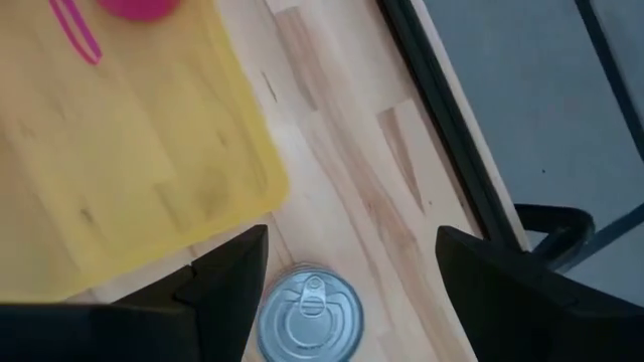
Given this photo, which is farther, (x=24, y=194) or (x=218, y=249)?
(x=24, y=194)

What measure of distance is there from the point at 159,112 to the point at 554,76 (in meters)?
1.613

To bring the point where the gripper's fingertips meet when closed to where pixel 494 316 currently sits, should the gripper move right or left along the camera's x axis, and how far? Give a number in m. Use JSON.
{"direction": "right", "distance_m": 0.030}

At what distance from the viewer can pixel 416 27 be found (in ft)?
0.977

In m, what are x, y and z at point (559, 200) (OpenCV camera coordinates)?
(0.996, 0.079, 1.355)

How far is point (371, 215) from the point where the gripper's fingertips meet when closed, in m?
0.193

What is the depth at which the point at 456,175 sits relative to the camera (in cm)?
31.6

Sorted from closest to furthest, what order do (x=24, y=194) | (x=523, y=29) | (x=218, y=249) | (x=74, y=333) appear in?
1. (x=74, y=333)
2. (x=218, y=249)
3. (x=24, y=194)
4. (x=523, y=29)

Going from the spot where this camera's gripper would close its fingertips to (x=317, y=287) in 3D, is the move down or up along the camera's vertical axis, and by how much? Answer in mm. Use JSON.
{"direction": "down", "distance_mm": 64}

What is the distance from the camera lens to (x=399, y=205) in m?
0.304

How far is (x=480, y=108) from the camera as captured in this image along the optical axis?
1289 mm

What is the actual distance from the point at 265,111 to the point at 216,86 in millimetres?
44

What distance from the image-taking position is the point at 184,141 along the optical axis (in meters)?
0.269

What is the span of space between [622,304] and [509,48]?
5.111ft

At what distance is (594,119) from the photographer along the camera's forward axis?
1.401 meters

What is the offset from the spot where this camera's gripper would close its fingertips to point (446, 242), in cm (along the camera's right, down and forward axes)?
(2.7, 0.0, -1.0)

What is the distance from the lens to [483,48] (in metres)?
1.299

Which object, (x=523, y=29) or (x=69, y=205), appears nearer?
(x=69, y=205)

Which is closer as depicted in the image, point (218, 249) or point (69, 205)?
point (218, 249)

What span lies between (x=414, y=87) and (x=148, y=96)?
234 mm

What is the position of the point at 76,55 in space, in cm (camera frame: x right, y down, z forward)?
(-19.3, -9.9, 25.4)

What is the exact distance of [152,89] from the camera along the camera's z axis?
265 mm

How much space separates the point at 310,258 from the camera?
0.285 metres

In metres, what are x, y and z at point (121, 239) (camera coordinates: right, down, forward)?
(-0.159, 0.046, 0.256)

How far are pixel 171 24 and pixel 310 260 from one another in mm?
230

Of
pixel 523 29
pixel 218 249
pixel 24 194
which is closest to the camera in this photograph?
pixel 218 249

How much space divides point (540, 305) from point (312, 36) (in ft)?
0.924
